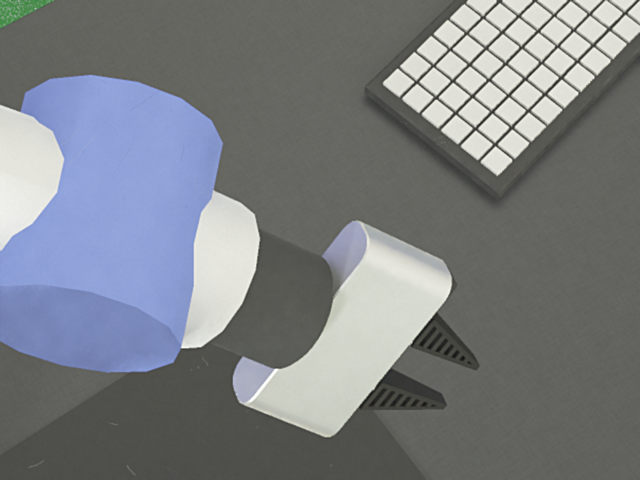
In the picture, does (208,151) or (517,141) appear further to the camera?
(517,141)

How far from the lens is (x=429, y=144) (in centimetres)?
154.3

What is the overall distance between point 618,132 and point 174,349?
0.62 m

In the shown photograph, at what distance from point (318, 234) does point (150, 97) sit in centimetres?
50.1

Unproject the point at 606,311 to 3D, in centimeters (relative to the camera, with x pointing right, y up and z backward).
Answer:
(20.4, -5.1, -149.4)

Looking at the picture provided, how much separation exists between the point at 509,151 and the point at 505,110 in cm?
3.4

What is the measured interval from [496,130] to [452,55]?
0.228 ft

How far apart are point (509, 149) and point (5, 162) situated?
608 mm

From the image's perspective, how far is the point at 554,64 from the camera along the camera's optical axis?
5.113 feet

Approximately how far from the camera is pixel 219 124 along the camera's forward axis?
1.55 metres

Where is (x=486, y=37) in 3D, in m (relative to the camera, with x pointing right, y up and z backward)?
(0.124, 0.151, -1.566)

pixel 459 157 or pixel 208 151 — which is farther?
pixel 459 157

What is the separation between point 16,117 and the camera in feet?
3.33

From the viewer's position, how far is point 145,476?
143.1 centimetres

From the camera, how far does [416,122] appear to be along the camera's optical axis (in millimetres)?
1538

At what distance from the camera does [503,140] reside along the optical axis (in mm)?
1530

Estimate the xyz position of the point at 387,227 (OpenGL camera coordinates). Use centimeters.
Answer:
(4.9, 0.9, -151.7)

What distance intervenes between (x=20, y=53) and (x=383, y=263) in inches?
22.24

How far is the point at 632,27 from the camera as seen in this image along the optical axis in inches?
61.96

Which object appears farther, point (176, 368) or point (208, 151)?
point (176, 368)

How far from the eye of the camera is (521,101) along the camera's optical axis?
1544 millimetres
